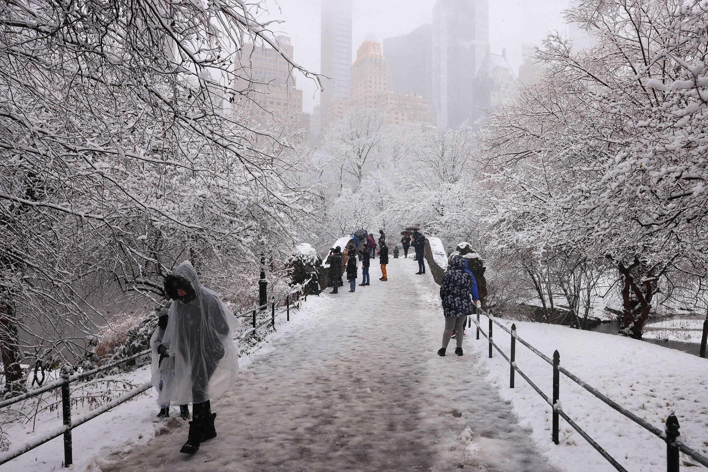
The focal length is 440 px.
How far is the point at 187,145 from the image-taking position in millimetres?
5959

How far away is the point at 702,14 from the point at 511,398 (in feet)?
15.9

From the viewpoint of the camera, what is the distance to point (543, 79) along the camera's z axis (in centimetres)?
1313

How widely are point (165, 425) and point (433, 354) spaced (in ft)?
16.5

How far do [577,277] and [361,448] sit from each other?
522 inches

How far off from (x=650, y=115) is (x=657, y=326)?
857 inches

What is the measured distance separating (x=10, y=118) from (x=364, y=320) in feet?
30.2

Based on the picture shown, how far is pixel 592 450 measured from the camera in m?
4.35

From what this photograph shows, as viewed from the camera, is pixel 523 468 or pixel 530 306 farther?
pixel 530 306

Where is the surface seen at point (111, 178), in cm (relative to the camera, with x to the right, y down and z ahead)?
(-242, -57, 441)

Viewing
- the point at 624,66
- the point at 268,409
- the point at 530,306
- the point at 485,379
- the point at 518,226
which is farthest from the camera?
the point at 530,306

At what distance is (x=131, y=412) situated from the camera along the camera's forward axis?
5515 millimetres

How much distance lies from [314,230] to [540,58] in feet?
96.5

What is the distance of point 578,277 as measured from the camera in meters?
14.9

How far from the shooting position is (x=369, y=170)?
159 feet

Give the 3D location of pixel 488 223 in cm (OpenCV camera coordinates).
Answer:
(444, -41, 1467)

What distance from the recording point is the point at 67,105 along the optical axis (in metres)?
4.56

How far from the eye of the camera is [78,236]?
19.1 ft

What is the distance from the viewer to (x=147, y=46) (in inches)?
153

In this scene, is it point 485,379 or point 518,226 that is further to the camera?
point 518,226

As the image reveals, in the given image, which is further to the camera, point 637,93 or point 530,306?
point 530,306

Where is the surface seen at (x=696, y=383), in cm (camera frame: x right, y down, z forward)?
(507, 218, 660)

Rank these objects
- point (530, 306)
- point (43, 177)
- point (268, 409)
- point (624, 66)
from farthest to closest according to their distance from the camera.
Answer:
point (530, 306) → point (624, 66) → point (268, 409) → point (43, 177)
